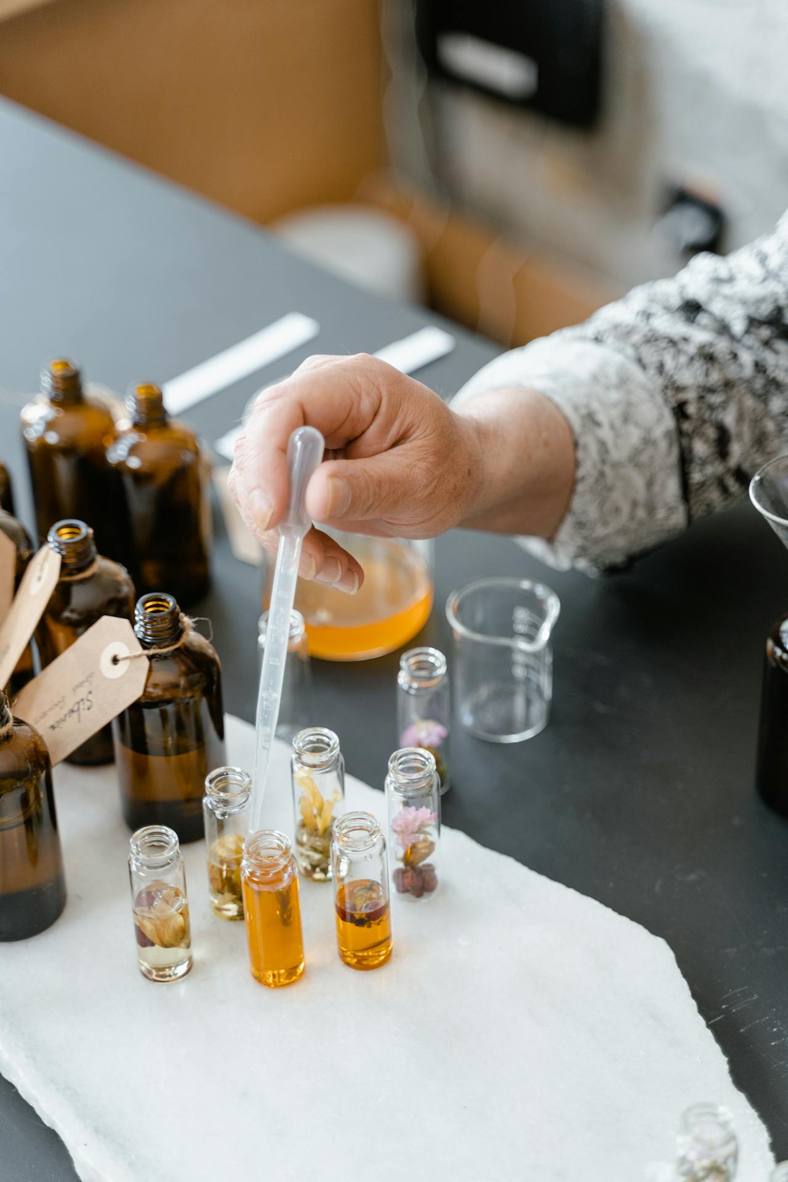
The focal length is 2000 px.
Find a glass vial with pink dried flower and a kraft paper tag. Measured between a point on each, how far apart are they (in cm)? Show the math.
Glass vial with pink dried flower: pixel (414, 823), depth ≈ 71.4 cm
Kraft paper tag: pixel (85, 686), depth ≈ 71.0 cm
Difference in the image plane ≈ 12.6 cm
Depth difference = 71.4 − 71.0 = 0.4 cm
Straight-line distance = √(difference in the image plane² + depth difference²) = √(12.6² + 0.4²) = 12.6 cm
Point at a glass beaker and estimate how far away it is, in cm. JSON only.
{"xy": [503, 656], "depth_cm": 81.3}
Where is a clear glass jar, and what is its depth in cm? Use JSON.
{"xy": [316, 798], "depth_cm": 72.6}
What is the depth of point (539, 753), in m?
0.78
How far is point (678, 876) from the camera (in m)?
0.73
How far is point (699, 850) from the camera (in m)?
0.74
